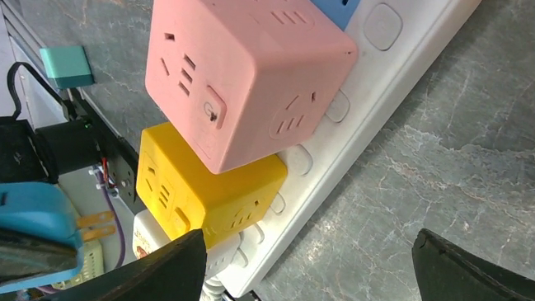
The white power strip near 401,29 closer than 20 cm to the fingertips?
Yes.

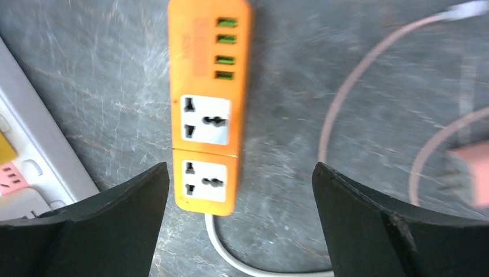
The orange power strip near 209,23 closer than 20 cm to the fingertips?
Yes.

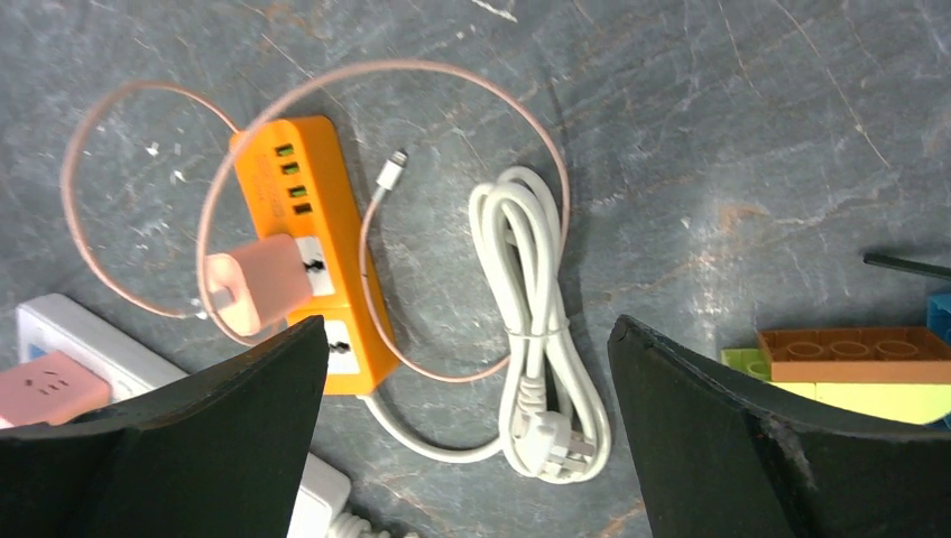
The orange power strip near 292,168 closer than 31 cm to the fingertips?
Yes.

